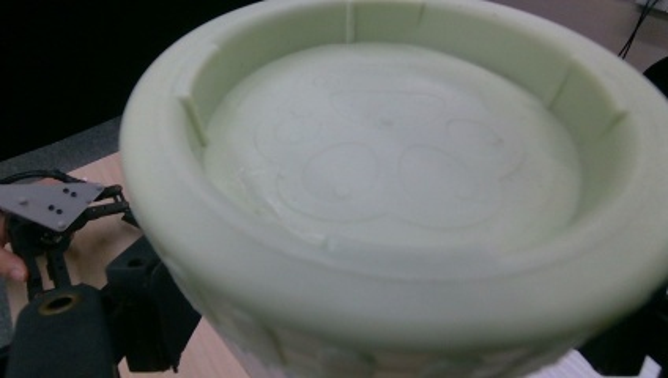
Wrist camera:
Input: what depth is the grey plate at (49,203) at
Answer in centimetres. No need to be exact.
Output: 32cm, roughly.
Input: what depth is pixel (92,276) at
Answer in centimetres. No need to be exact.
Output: 41cm, roughly.
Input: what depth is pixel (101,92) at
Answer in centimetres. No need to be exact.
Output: 129cm, roughly.
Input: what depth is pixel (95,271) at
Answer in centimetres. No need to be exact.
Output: 41cm, roughly.
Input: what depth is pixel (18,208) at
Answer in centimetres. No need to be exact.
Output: 30cm, roughly.
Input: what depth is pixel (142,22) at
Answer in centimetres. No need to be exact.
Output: 118cm, roughly.
